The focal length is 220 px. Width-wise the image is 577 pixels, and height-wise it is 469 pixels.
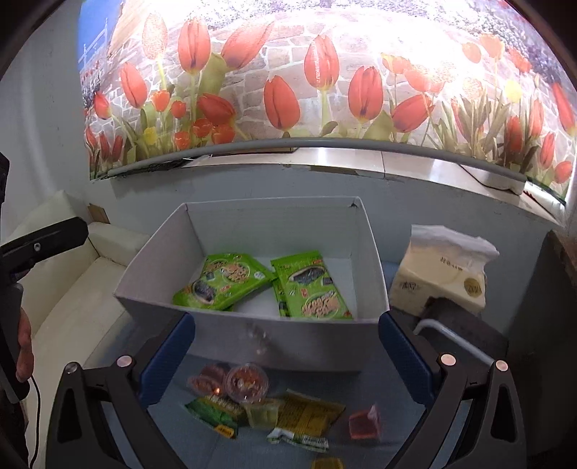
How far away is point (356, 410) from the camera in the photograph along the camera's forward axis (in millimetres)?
192

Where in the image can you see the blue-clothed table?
(224, 444)

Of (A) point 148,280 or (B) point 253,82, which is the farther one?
(B) point 253,82

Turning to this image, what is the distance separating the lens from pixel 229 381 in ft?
0.681

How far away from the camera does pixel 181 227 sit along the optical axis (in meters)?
0.343

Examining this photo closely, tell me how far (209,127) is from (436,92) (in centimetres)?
42.8

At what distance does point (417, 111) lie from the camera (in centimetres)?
26.6

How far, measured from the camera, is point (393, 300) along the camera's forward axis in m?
0.282

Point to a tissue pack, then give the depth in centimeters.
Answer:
(444, 274), 22.5 centimeters

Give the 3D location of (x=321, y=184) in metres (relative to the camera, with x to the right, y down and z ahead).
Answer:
(0.072, -0.126, 0.415)

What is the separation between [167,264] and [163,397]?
196mm

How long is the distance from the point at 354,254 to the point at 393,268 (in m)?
0.091

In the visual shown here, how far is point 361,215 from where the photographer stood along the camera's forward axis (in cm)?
28.7

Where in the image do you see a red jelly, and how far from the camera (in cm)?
(364, 420), 16.2 cm

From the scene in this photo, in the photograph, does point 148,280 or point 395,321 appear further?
point 148,280

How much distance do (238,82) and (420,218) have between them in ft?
1.399

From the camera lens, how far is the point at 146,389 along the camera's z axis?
5.6 cm

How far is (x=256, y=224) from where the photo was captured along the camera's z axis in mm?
354

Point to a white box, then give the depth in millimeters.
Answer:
[274,224], 348 millimeters

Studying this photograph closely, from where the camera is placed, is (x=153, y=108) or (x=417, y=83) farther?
(x=153, y=108)

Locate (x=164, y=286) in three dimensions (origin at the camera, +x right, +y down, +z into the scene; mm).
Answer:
(-180, 56, 296)
